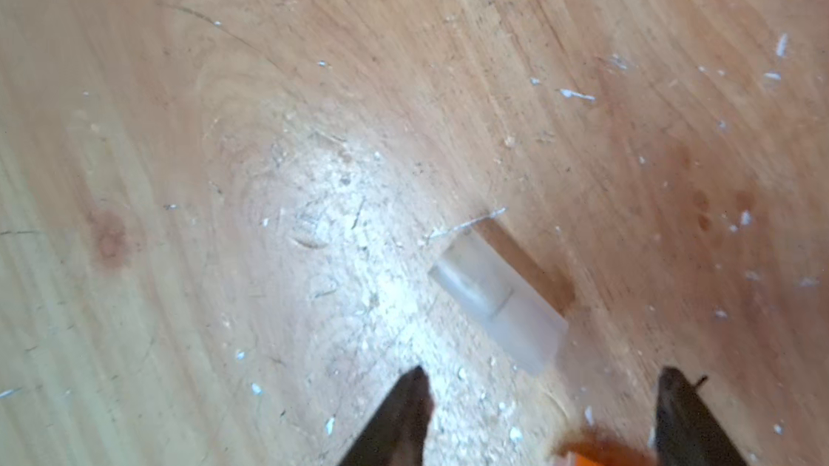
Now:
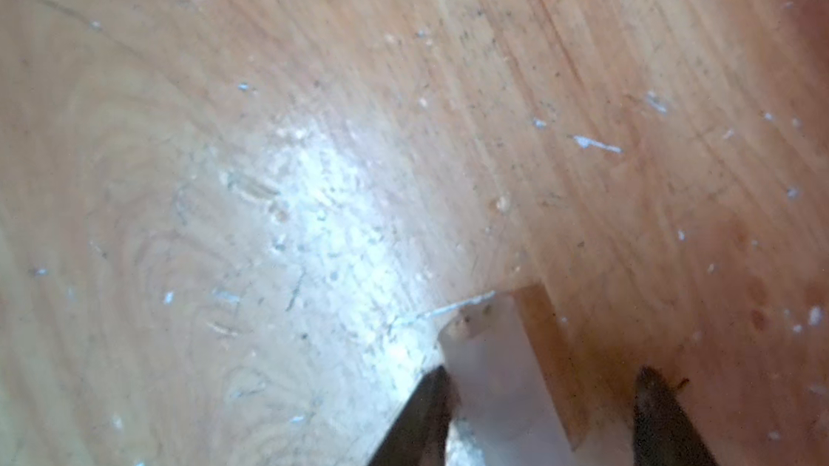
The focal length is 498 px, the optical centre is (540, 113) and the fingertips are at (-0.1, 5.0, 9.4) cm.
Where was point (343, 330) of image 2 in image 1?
[393, 242]
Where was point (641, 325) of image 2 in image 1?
[615, 230]
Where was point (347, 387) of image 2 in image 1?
[396, 286]
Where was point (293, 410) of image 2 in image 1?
[356, 306]
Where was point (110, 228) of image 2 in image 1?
[224, 171]
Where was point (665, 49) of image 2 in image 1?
[624, 23]
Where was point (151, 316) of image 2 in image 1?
[252, 237]
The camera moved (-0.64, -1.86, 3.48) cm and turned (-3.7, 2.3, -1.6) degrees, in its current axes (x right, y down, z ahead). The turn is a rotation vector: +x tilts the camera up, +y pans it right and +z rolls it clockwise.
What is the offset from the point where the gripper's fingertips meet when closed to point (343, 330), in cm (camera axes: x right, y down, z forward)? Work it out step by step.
Match in image 1: (393, 242)
Lens distortion: small
Without the rotation = (393, 242) rotated by (3.7, -2.3, 1.6) degrees = (370, 205)
Parallax in y = 205 - 330 = -125 px
Pixels from centre = 205 - 113 = 92 px
Depth = (focal length * move down - pixels from centre * move ahead) / parallax = (498 * (-1.86) - 92 * 3.48) / (-125) = (-926.28 - 320.16) / (-125) = -1246.44 / (-125) = 10.0 cm
Right of the camera: about -4.0 cm
Down from the camera: about 4.1 cm
From the fingertips = (right, down, depth) - fingertips = (-4.0, 4.1, 10.0) - (-0.1, 5.0, 9.4) = (-3.9, -0.9, 0.6) cm
Is that point where the fingertips would close? maybe
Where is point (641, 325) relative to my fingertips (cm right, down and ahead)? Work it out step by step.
Match in image 1: (615, 230)
Lens distortion: small
Without the rotation = (615, 230) rotated by (3.7, -2.3, 1.6) degrees = (591, 198)
Parallax in y = 198 - 325 = -127 px
Pixels from centre = 198 - 113 = 85 px
Depth = (focal length * move down - pixels from centre * move ahead) / parallax = (498 * (-1.86) - 85 * 3.48) / (-127) = (-926.28 - 295.8) / (-127) = -1222.08 / (-127) = 9.6 cm
Right of the camera: about 2.0 cm
Down from the camera: about 3.8 cm
From the fingertips = (right, down, depth) - fingertips = (2.0, 3.8, 9.6) - (-0.1, 5.0, 9.4) = (2.1, -1.2, 0.2) cm
Is that point where the fingertips would close? maybe
